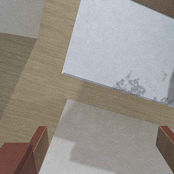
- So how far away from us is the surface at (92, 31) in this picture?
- 100 mm
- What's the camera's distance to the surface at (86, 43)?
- 102 mm
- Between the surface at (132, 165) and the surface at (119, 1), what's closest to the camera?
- The surface at (119, 1)
